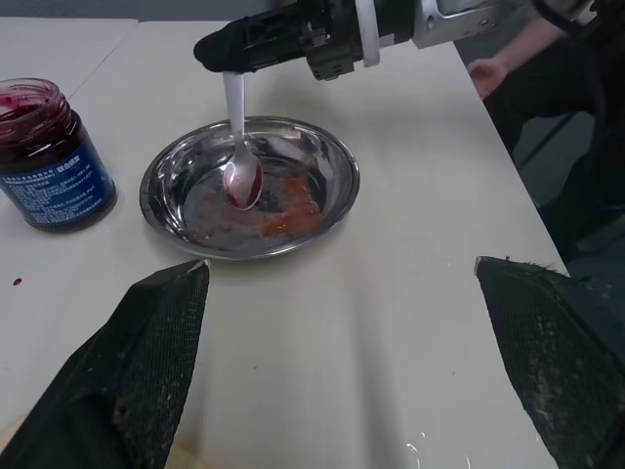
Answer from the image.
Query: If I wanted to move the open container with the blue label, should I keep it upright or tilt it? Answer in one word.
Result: Upright
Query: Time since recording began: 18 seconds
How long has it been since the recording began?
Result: It has been 18 seconds since the recording began.
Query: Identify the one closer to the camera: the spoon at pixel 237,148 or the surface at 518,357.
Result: the surface at 518,357
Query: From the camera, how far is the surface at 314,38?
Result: 23.6 centimeters
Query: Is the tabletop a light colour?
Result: Yes, the tabletop is a pale off-white.
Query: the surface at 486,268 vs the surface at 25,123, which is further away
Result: the surface at 25,123
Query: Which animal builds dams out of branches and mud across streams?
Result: Beavers build dams out of branches and mud across streams.
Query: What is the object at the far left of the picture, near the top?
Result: A jar of dark red jam
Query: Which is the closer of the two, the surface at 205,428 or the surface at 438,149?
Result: the surface at 205,428
